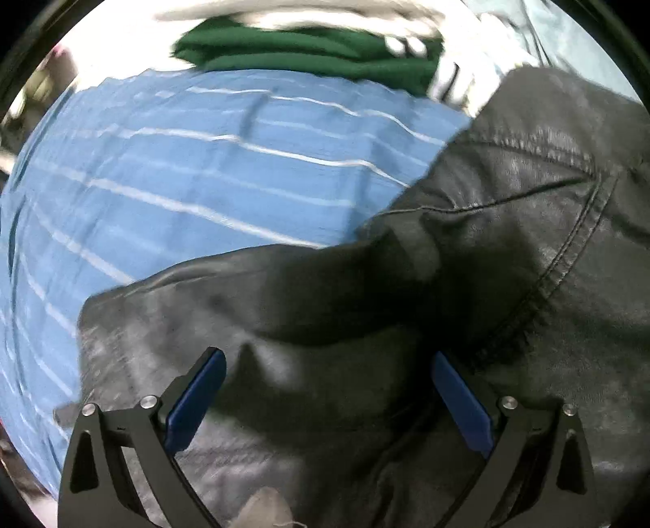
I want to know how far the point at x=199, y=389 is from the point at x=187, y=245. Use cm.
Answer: 12 cm
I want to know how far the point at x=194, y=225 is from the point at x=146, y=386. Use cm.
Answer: 12 cm
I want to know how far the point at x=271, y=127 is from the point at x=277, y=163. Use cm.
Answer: 5 cm
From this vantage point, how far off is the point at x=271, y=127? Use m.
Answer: 0.20 m
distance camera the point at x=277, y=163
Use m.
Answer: 0.18 m
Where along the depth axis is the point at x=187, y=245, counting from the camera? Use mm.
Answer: 159 mm
